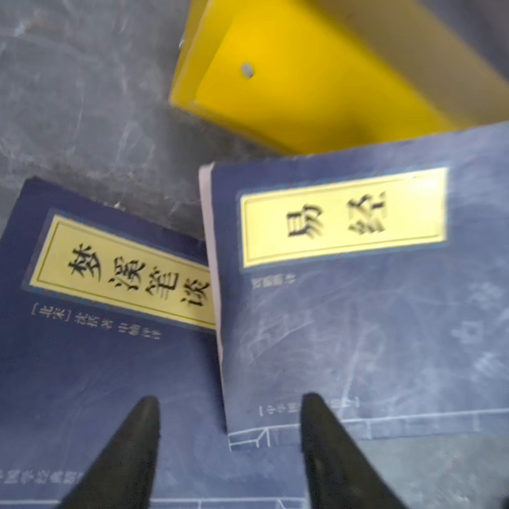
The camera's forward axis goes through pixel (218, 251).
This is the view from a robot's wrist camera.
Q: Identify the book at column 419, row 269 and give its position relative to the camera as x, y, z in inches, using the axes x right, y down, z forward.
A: (3.4, 0.3, 5.0)
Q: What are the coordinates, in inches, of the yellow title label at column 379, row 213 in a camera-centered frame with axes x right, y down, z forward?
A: (2.6, -0.6, 4.9)
